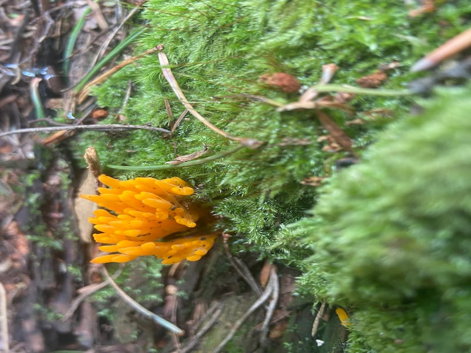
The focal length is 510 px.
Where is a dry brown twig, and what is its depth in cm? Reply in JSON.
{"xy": [191, 109], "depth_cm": 17.0}
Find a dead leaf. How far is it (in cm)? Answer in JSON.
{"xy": [335, 132], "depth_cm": 14.0}
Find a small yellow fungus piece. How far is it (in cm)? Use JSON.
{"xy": [146, 220], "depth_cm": 16.7}
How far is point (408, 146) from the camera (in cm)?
11.2
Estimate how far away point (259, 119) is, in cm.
14.8
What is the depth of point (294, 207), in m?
0.172
